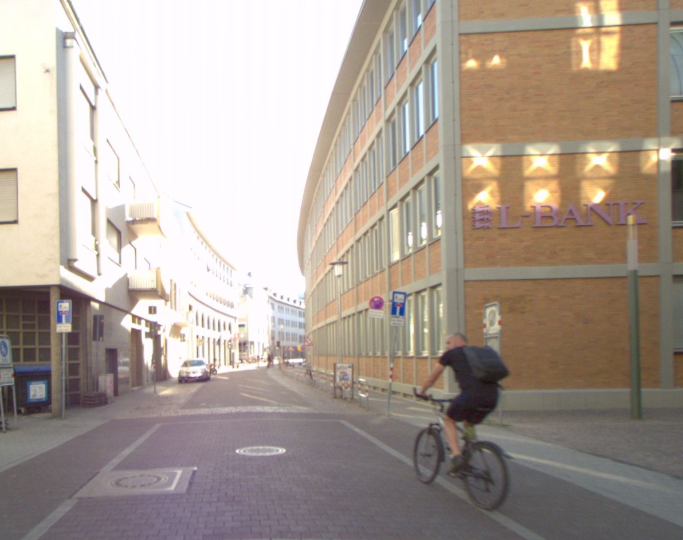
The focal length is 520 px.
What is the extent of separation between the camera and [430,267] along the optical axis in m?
16.2

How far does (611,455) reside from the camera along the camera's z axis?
31.4ft

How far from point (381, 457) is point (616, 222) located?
33.7ft

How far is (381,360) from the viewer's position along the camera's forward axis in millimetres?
20836

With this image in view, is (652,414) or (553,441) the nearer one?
(553,441)

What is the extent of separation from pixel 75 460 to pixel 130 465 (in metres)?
1.32

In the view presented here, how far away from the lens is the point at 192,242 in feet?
173

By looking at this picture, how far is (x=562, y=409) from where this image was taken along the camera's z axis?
14613 mm

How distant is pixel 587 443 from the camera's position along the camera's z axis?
10.6 m

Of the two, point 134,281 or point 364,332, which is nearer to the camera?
point 134,281

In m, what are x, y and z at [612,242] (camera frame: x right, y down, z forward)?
(6.54, -0.53, 15.78)

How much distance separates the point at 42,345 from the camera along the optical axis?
47.2ft

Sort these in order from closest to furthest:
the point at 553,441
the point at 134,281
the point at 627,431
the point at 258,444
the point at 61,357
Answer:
the point at 258,444
the point at 553,441
the point at 627,431
the point at 61,357
the point at 134,281

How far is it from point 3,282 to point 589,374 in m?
15.6

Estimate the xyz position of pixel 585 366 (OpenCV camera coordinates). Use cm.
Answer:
(597, 261, 1520)

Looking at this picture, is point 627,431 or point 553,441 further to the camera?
point 627,431

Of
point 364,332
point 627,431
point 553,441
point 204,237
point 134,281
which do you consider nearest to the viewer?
point 553,441

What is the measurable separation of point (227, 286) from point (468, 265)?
214ft

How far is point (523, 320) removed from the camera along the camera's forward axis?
1507 cm

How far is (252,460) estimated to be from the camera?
7.74m

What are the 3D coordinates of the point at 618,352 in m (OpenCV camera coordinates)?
(6.77, 2.25, 15.41)

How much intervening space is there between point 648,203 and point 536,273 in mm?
3262

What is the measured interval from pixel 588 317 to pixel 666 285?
2043 mm
